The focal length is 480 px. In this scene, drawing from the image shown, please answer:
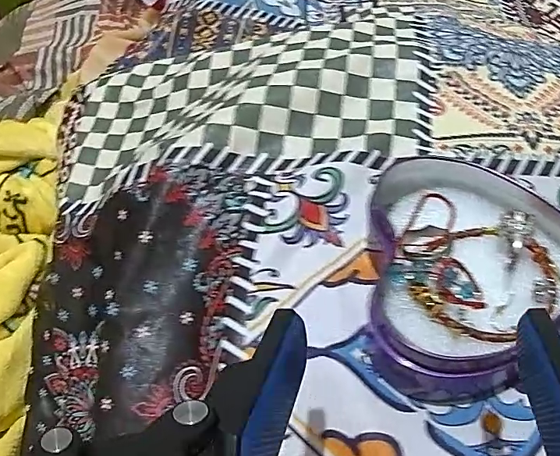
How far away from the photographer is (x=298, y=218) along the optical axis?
0.220m

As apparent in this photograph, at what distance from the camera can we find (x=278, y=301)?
0.200m

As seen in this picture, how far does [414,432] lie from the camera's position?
6.04 inches

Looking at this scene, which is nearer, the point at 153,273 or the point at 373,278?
the point at 373,278

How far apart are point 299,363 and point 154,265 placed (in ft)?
0.433

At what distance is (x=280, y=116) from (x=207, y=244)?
0.080 metres

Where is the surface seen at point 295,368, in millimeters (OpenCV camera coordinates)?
(3, 33, 111)

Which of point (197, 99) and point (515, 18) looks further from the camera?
point (515, 18)

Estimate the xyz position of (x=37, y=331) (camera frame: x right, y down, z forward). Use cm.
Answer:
(-16.4, 6.7, 28.3)

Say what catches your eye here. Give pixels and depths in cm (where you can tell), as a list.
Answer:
- purple heart-shaped tin (446, 368): 14.7 cm
- silver ring (516, 227)

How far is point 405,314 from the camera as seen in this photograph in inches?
6.48

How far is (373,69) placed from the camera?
10.53 inches

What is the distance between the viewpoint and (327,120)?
259mm

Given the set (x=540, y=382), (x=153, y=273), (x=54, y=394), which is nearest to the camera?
(x=540, y=382)

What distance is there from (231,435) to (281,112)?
202 millimetres

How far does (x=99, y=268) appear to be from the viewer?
0.872ft

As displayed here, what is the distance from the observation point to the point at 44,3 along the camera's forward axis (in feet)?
2.853

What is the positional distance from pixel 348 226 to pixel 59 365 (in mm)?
190
